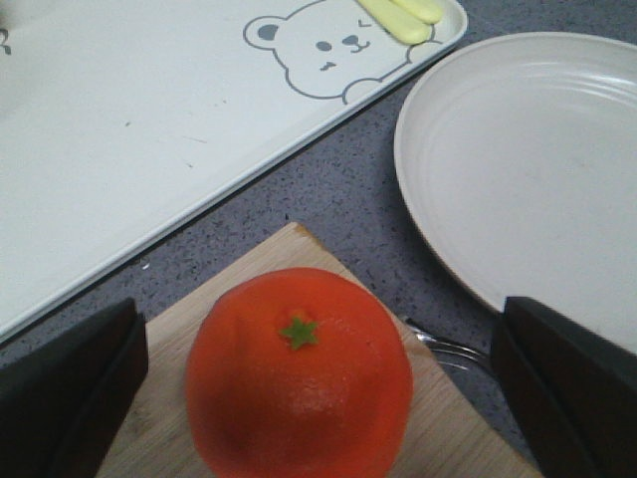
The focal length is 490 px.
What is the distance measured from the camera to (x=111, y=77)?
0.29 metres

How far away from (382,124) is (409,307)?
0.11 metres

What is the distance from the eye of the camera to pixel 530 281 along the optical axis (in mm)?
219

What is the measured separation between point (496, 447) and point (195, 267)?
14.1cm

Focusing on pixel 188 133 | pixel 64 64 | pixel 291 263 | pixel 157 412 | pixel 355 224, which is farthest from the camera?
pixel 64 64

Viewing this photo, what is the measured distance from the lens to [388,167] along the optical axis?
260 millimetres

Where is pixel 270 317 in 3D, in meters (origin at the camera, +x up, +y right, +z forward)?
(-0.028, -0.014, 0.138)

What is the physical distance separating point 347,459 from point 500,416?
9.0 centimetres

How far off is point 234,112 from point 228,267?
0.11 m

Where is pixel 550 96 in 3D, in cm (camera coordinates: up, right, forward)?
(6.9, 13.3, 28.2)

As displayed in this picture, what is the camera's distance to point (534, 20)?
0.34 metres

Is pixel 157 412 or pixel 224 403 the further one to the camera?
pixel 157 412

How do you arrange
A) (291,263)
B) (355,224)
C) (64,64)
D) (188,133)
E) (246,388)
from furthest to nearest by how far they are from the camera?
(64,64)
(188,133)
(355,224)
(291,263)
(246,388)

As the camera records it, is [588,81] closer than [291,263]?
No

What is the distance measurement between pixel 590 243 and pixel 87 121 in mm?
267

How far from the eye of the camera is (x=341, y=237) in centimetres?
23.3

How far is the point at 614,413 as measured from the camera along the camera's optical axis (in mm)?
70

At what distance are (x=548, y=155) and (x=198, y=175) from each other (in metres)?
0.18

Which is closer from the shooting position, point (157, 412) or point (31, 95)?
point (157, 412)

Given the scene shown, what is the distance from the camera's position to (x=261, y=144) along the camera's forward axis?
26.4 cm

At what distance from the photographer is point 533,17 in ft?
1.11

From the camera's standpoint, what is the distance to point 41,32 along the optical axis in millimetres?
316

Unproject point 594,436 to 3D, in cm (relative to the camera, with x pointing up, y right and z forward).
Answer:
(-3.3, 4.1, 7.4)
